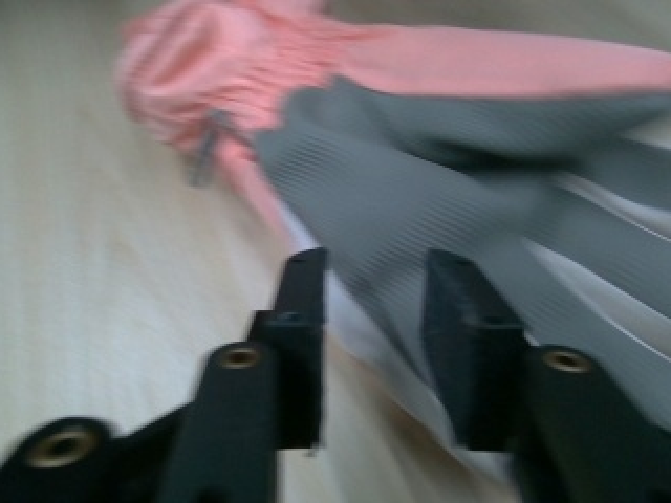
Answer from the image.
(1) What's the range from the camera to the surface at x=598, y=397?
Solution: approx. 5.9 cm
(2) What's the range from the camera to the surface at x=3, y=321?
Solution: approx. 15.9 cm
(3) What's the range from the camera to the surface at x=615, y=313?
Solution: approx. 11.7 cm
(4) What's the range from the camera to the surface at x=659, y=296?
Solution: approx. 11.4 cm
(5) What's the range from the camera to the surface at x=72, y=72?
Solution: approx. 23.2 cm
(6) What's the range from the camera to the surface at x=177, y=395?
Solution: approx. 13.6 cm
